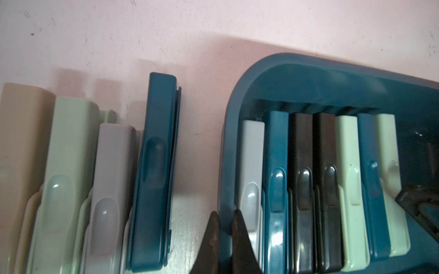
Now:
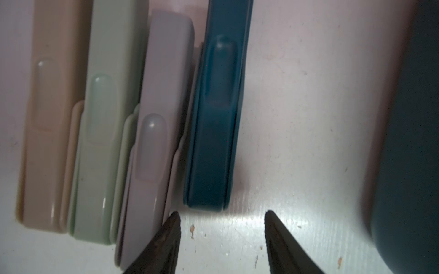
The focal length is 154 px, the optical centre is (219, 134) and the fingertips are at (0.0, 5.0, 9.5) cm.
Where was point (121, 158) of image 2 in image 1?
[74, 240]
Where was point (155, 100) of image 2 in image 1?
[105, 187]
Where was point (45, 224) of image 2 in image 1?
out of view
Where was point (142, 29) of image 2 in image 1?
[94, 130]
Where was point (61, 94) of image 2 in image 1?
[16, 194]
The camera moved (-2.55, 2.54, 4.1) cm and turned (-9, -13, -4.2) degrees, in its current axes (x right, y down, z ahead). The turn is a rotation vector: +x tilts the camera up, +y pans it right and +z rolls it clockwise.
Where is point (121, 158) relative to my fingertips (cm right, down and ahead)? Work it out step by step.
Match in image 1: (74, 240)
Lens distortion: small, but non-square pixels can throw off triangulation
Estimated depth ≈ 8.2 cm
Right of the camera = (x - centre x) · depth / focal length = (121 - 219) · 8.2 / 154 = -5.2 cm
Down from the camera = (y - centre y) · depth / focal length = (158 - 134) · 8.2 / 154 = 1.3 cm
From the fingertips = (right, down, depth) - fingertips = (-5.2, 1.3, 8.2) - (0.0, 5.0, 9.5) = (-5.2, -3.7, -1.3) cm
Would the fingertips close on that exact spot? no
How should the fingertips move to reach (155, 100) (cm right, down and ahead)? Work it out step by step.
Match in image 1: (105, 187)
Lens distortion: small, but non-square pixels can throw off triangulation
Estimated depth ≈ 7.8 cm
Right of the camera = (x - centre x) · depth / focal length = (155 - 219) · 7.8 / 154 = -3.2 cm
Down from the camera = (y - centre y) · depth / focal length = (100 - 134) · 7.8 / 154 = -1.7 cm
From the fingertips = (right, down, depth) - fingertips = (-3.2, -1.7, 7.8) - (0.0, 5.0, 9.5) = (-3.2, -6.7, -1.7) cm
Would the fingertips close on that exact spot? no
